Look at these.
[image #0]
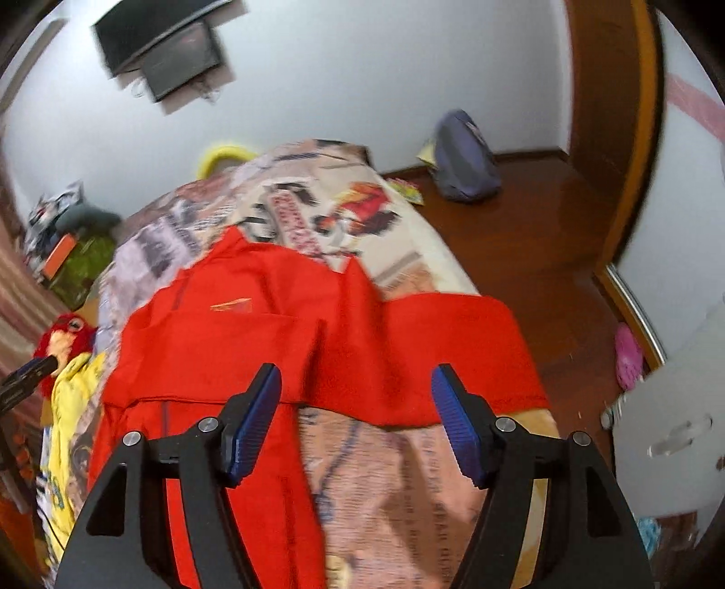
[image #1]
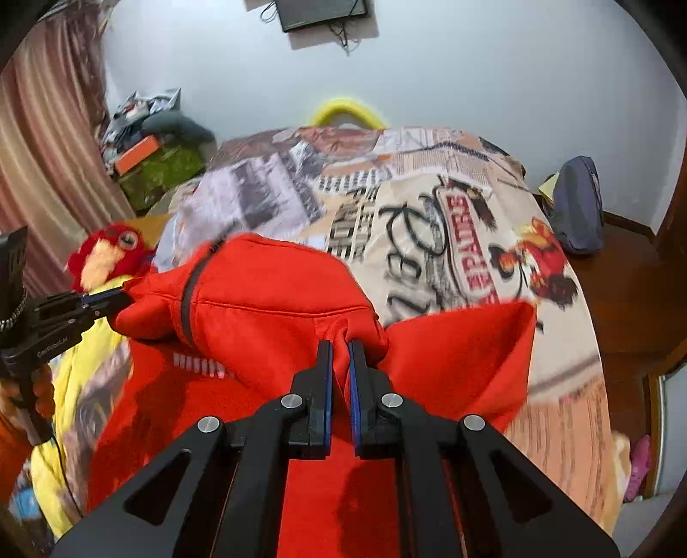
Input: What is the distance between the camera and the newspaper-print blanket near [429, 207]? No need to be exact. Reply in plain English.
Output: Looks like 36cm.
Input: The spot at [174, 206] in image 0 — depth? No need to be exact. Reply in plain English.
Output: About 64cm from the camera.
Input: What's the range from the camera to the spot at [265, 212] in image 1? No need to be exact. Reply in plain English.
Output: Maybe 48cm.
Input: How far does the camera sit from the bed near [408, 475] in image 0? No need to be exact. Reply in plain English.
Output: 21cm from the camera.
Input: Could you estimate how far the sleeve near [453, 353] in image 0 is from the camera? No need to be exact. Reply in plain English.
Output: Close to 28cm.
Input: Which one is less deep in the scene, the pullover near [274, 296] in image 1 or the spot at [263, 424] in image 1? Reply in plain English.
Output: Closer: the spot at [263, 424] in image 1
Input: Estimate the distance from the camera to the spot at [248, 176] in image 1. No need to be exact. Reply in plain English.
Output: 51cm from the camera.
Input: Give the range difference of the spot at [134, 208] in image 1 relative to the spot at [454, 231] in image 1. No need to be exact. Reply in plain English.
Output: It's 102cm deeper.
